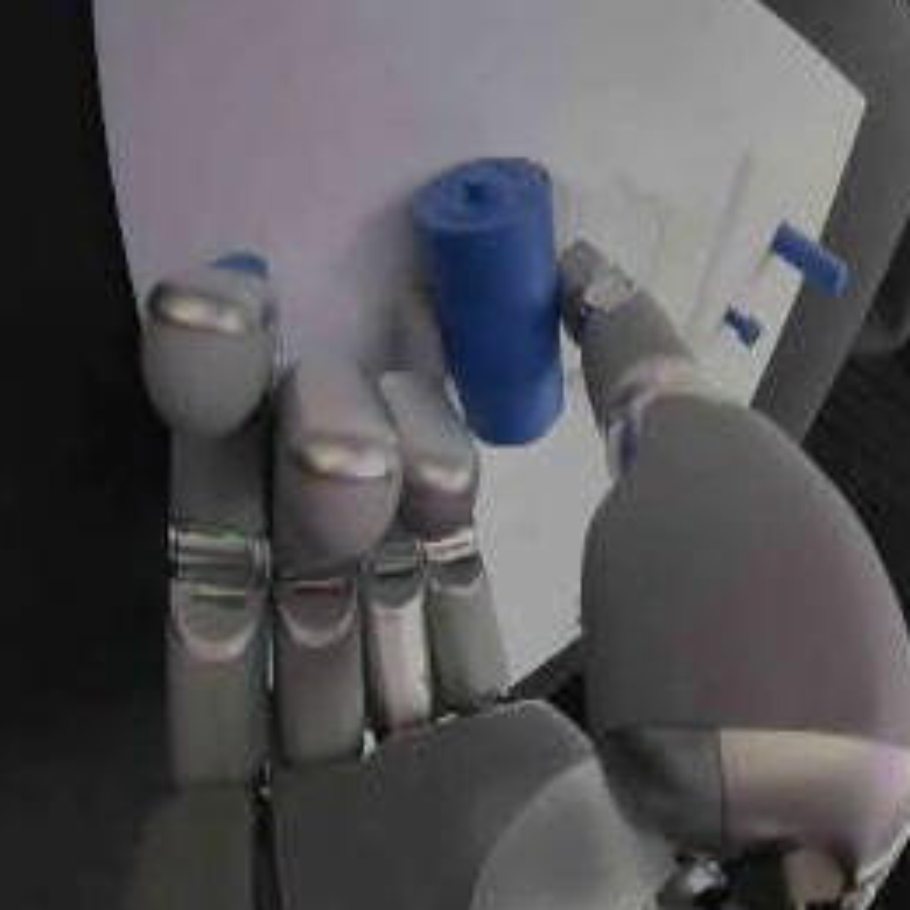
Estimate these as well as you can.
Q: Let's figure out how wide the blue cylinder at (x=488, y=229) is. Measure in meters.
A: 0.030 m.
